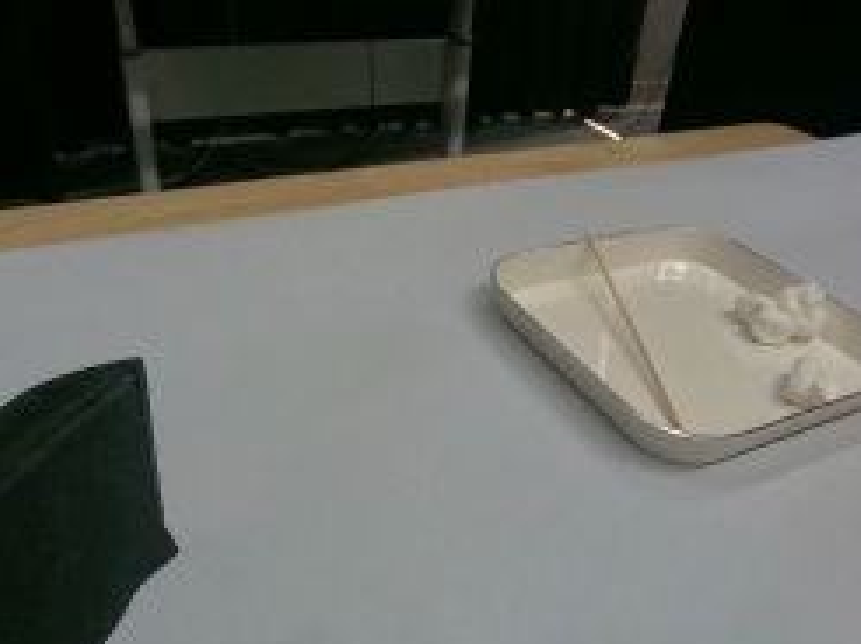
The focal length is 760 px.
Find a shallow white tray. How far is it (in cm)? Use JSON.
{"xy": [684, 271], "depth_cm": 41.1}
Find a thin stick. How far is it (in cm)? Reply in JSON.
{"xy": [642, 344], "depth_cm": 34.6}
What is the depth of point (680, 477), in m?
0.280
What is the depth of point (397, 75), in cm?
186.3
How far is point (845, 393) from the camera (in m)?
0.330
